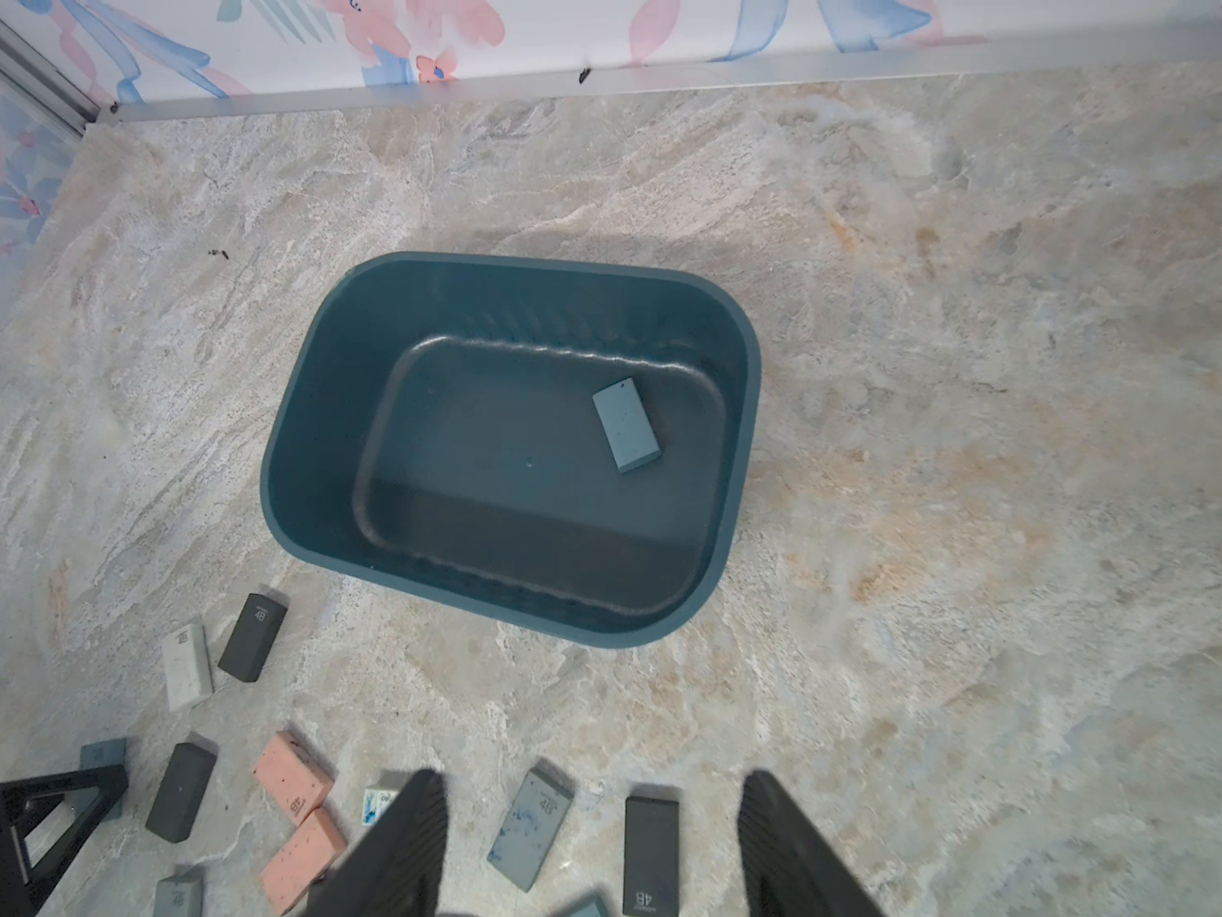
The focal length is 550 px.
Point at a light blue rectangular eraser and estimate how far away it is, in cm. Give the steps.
Position in the image: (634, 446)
Endpoints: (610, 386), (641, 464)
Apparent size = √((641 − 610)² + (464 − 386)²) = 84 px
True size ≈ 4.6 cm
Depth = focal length × true size / apparent size = 550 × 4.6 / 84 = 30.1 cm
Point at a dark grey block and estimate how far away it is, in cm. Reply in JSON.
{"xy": [530, 826], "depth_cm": 26.6}
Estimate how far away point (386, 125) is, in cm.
42.6
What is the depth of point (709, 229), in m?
0.334
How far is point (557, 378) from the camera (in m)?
0.328
